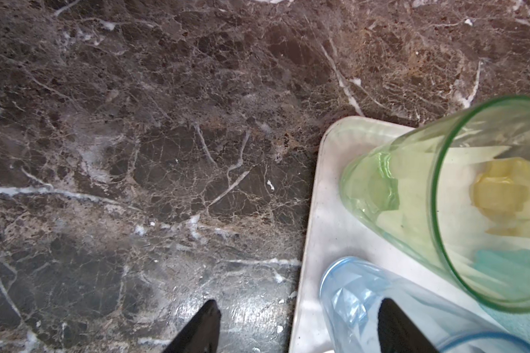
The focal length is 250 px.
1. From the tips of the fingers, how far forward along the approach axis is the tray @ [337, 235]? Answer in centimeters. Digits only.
12.1
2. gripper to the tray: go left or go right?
right
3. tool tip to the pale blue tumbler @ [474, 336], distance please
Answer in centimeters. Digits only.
7.1
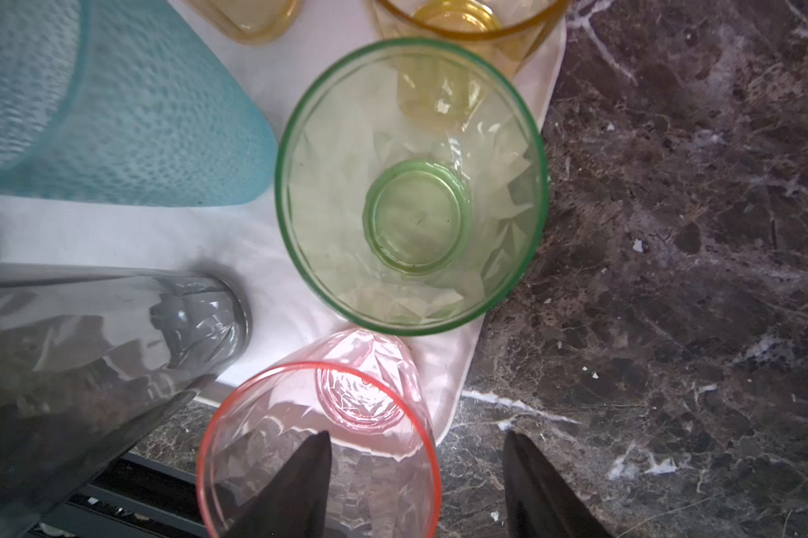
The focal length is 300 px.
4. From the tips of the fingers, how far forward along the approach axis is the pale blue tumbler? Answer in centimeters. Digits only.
3.2
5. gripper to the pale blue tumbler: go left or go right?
left
